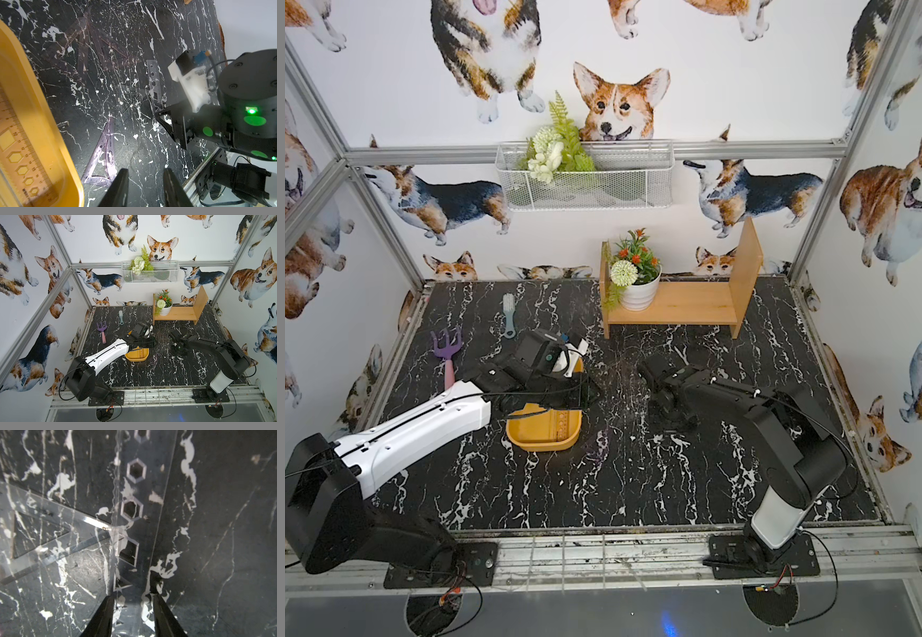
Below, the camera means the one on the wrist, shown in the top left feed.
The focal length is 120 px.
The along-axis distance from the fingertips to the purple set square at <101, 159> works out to 9.1 cm.
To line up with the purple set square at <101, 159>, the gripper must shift left.
